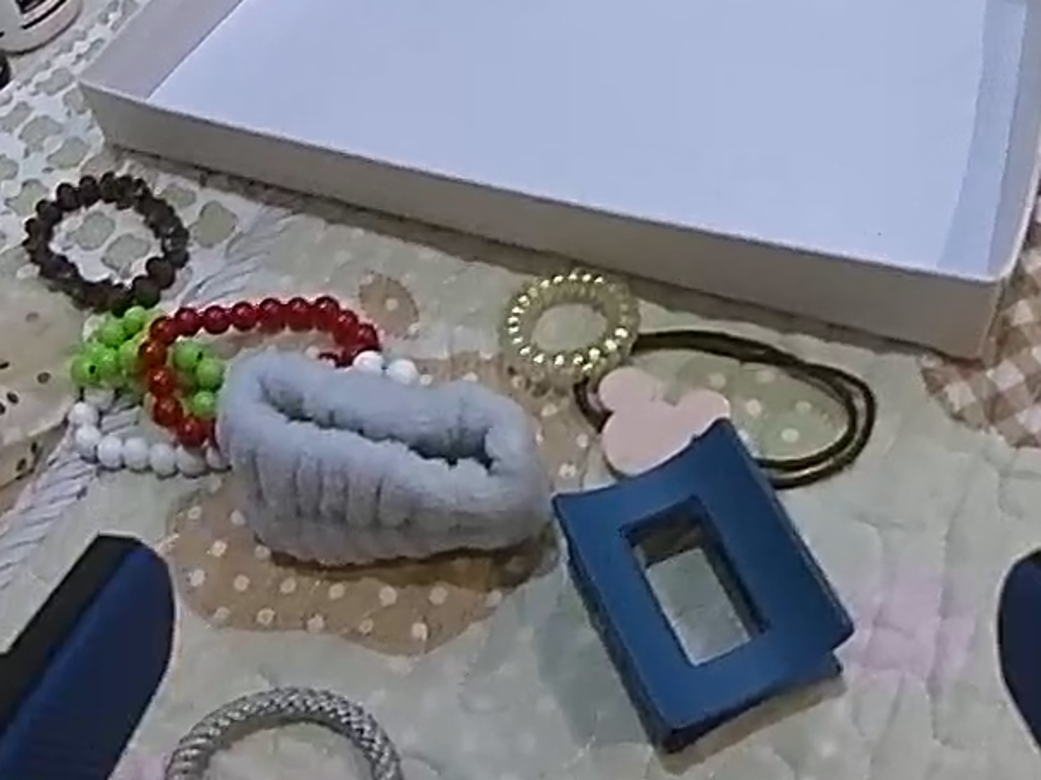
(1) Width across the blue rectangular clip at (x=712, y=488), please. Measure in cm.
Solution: 4.9 centimeters
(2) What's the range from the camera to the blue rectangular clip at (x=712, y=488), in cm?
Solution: 24.0 centimeters
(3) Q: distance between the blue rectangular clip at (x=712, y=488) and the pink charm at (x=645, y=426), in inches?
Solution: 1.6 inches
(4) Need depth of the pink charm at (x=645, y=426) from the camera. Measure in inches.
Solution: 10.9 inches
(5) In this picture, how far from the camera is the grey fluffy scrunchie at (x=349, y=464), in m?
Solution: 0.234 meters
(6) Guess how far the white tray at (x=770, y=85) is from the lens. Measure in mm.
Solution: 369 millimeters
